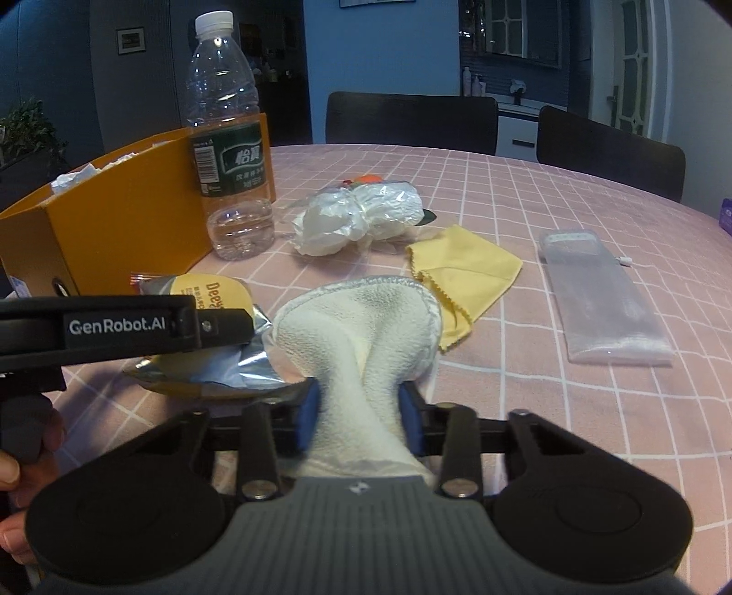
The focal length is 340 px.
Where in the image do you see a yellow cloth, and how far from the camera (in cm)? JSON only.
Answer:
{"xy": [461, 270], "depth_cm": 25.2}

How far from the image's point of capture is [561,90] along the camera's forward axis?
177.9cm

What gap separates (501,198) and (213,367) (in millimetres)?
407

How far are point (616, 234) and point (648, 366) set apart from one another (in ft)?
0.809

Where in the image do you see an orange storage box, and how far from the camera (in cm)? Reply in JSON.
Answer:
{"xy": [115, 214], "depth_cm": 19.5}

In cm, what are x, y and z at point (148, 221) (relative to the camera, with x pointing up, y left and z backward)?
(7.0, 17.1, -23.1)

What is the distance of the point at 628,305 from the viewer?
212 mm

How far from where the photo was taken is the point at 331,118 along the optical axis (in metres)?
0.739

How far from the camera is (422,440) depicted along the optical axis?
94 millimetres

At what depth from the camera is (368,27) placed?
4.801 feet

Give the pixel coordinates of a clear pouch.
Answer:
(605, 297)

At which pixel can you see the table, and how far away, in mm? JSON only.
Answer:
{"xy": [525, 193], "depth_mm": 436}

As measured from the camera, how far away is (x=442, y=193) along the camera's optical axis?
1.384 feet

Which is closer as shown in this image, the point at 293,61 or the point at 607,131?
the point at 607,131

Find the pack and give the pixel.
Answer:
[214, 292]

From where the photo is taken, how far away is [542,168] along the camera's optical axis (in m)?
0.561

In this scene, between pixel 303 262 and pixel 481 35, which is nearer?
pixel 303 262

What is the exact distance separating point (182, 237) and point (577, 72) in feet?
8.201

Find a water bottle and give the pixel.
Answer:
[229,151]

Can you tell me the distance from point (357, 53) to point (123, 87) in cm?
158.9

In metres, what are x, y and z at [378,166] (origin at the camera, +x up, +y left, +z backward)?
(0.236, -0.027, -0.536)

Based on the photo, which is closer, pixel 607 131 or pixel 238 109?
pixel 238 109

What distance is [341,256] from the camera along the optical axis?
29.1 cm
